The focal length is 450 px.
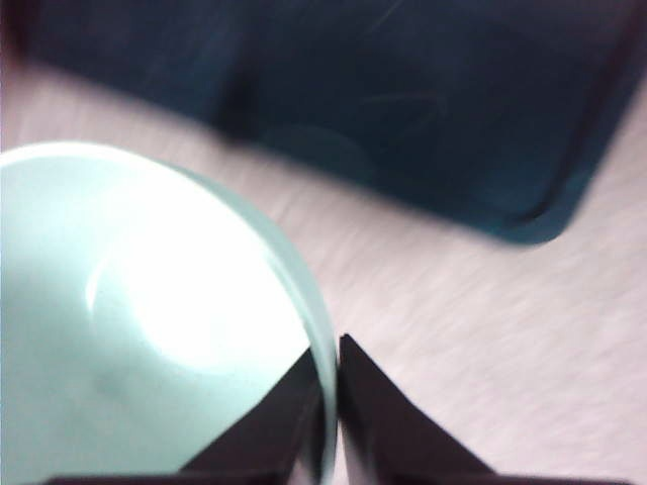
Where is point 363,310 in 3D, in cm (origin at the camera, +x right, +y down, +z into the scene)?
(1.6, 3.5, 22.9)

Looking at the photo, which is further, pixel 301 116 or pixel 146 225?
pixel 301 116

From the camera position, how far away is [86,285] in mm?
154

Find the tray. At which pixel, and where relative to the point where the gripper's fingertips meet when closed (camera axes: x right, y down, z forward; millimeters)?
(403, 101), offset (30, -90, 73)

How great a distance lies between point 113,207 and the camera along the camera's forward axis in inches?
5.32

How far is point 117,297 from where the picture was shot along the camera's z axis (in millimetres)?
159

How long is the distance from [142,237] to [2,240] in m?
0.037

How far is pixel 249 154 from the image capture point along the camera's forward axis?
21.4cm

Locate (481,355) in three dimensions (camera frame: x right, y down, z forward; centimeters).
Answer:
(7.4, 5.7, 22.7)

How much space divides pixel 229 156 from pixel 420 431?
0.170 metres

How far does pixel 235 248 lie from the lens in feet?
0.477

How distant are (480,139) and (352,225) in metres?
0.068

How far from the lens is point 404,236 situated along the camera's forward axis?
216 millimetres

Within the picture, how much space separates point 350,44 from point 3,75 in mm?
169

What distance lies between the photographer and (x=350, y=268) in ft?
0.734

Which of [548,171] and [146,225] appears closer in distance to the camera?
[146,225]

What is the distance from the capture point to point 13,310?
0.142 m
